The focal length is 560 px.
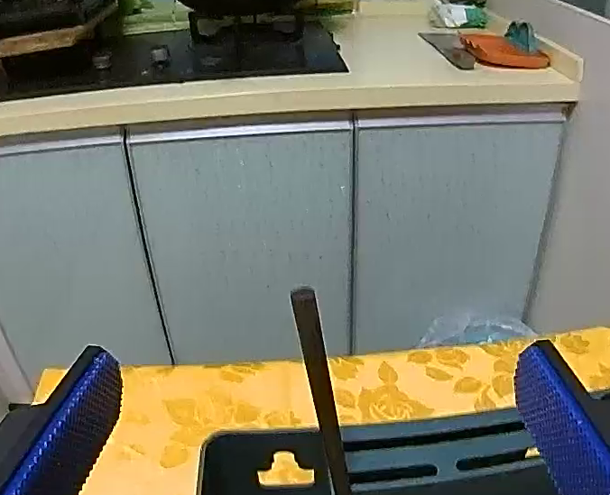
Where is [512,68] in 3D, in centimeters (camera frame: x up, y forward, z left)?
(30.9, 88.6, -36.4)

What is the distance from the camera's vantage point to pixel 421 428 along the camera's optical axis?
0.777 feet

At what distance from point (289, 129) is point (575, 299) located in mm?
593

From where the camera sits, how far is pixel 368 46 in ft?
3.336

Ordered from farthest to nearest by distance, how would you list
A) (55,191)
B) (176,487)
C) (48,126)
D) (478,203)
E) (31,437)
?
1. (478,203)
2. (55,191)
3. (48,126)
4. (176,487)
5. (31,437)

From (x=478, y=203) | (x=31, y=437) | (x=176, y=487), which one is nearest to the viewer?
(x=31, y=437)

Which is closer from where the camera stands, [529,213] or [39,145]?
[39,145]

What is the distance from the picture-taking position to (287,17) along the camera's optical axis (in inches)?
40.38

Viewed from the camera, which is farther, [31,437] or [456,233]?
[456,233]

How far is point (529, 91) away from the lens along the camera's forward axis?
838mm

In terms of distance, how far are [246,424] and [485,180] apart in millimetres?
664

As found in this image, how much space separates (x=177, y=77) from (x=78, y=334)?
553 millimetres

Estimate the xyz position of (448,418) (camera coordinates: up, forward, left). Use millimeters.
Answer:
(-81, 245, -66)

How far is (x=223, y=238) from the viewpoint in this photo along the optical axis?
3.114ft

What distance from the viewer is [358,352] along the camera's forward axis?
1134 mm

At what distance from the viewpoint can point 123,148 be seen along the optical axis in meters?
0.841

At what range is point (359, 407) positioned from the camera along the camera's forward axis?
0.449 meters

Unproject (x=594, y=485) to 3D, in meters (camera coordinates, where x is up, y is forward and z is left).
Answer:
(-0.040, 0.076, -0.046)

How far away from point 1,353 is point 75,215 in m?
0.438

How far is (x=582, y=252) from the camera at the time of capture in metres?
0.888

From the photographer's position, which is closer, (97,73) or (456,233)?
(97,73)

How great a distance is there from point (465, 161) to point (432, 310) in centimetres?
32.7

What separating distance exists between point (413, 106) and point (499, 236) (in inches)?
12.66
